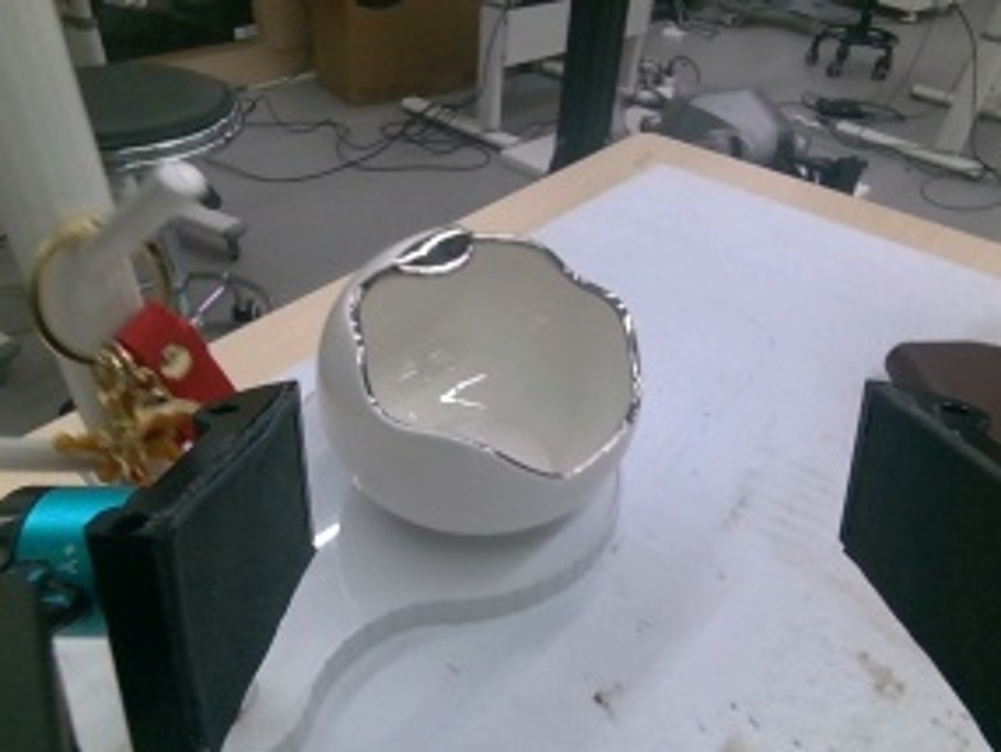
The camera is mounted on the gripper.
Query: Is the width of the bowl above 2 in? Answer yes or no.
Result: Yes.
